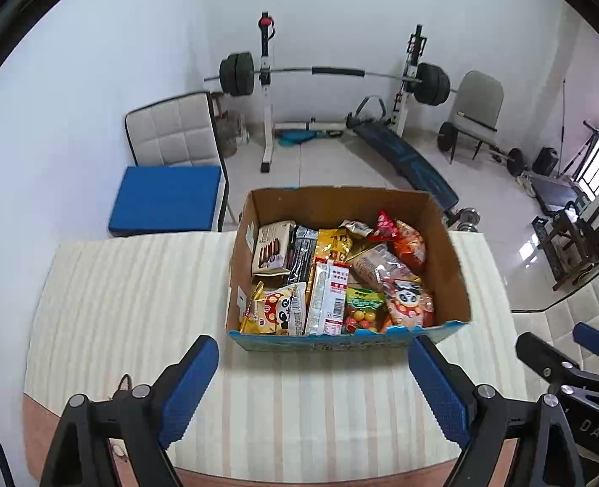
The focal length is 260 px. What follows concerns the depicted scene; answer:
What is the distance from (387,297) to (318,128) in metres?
2.024

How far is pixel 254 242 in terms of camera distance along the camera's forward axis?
0.508 meters

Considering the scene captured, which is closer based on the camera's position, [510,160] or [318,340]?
[318,340]

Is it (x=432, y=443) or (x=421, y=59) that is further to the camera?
(x=421, y=59)

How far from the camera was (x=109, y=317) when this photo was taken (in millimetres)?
413

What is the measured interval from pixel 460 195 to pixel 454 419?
7.135 ft

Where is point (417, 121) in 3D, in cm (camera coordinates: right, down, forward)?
(111.9, -120.6, 212.5)

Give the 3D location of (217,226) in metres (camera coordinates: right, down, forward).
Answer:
(-0.335, -0.070, 1.015)

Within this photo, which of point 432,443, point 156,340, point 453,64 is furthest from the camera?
point 453,64

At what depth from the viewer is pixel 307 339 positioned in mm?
326

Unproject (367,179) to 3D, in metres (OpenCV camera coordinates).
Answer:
(0.523, -0.500, 1.922)

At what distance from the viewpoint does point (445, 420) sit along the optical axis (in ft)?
0.228

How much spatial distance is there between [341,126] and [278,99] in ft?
1.946

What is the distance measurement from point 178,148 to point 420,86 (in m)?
1.755

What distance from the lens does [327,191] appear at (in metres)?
0.478

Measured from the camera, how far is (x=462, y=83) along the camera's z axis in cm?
160.9

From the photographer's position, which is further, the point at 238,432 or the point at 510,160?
the point at 510,160

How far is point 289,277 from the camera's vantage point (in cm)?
46.0

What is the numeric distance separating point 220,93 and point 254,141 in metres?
0.620

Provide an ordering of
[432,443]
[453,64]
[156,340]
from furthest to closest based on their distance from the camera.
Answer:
[453,64] → [156,340] → [432,443]

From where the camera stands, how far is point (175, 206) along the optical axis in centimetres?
92.8

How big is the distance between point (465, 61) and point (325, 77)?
1274mm

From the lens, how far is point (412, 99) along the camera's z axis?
192.6 centimetres
